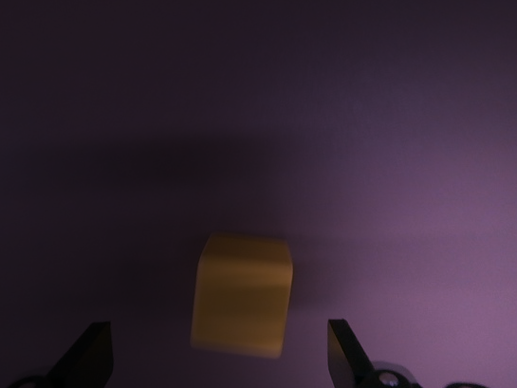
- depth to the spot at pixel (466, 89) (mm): 222
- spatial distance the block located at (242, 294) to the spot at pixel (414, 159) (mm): 133
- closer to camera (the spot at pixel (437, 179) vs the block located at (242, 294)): block located at (242, 294)
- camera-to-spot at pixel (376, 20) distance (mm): 215
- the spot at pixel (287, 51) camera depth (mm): 218
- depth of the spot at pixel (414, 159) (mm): 229
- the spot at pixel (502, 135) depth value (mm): 226
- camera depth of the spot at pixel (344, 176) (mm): 230
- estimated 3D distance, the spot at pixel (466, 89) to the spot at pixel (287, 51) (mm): 110
